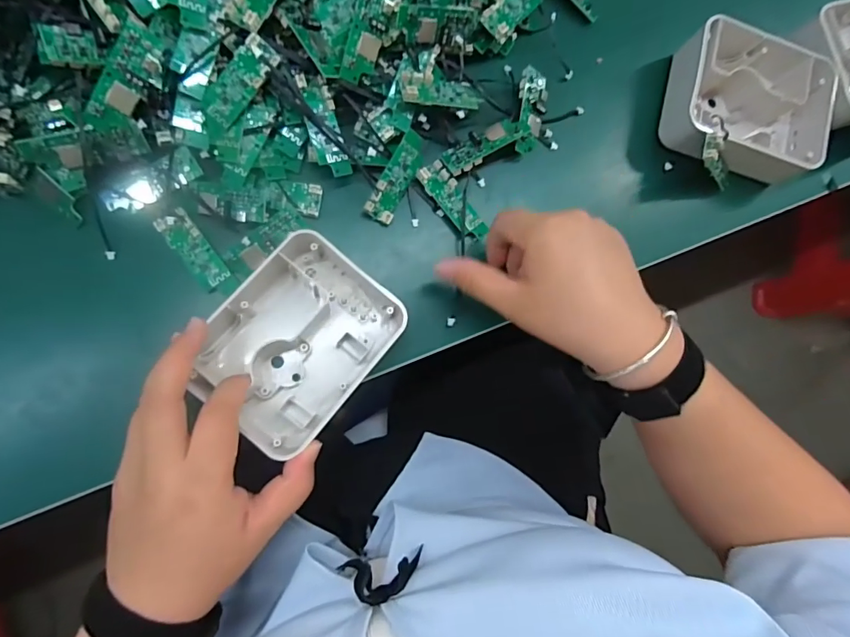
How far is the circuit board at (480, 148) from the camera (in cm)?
35.1
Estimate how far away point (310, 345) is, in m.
0.290
